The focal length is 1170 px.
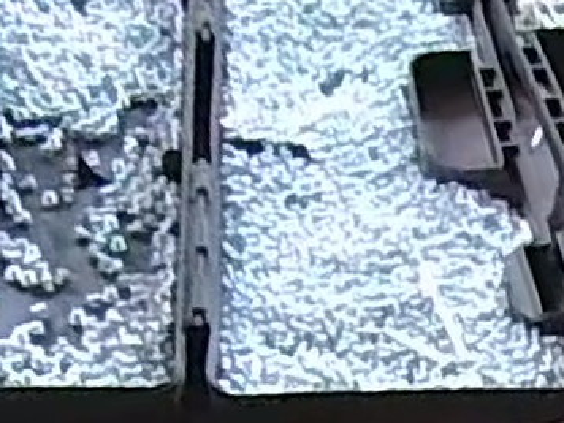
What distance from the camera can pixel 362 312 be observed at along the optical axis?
44.0 cm

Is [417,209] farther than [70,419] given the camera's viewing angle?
Yes

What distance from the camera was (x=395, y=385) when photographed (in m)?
0.416

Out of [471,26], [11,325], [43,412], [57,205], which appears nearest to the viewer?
[43,412]

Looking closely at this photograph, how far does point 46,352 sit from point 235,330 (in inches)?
2.68

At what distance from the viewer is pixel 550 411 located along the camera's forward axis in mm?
412

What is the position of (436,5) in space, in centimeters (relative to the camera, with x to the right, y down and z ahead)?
(7.9, -10.5, 60.3)

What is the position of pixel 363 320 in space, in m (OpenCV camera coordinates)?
(0.030, 0.041, 0.437)

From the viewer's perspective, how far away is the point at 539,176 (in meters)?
0.495

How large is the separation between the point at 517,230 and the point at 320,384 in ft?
0.383

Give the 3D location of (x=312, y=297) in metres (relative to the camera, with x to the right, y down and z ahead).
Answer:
(0.012, 0.033, 0.450)

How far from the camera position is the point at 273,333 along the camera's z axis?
0.434 m

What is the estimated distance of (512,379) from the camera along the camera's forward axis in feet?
1.355

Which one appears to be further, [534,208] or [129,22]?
[129,22]

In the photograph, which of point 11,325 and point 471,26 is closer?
point 11,325

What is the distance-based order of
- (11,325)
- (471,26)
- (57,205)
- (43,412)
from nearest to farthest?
(43,412) < (11,325) < (57,205) < (471,26)

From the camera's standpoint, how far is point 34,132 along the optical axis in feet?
1.756

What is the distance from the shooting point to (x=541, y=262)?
1.433 feet

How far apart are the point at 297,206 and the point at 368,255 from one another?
0.135 feet

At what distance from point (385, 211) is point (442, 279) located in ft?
0.163

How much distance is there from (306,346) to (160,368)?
5.2 centimetres

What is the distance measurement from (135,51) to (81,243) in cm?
13.5

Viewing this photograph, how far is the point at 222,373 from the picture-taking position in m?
0.409
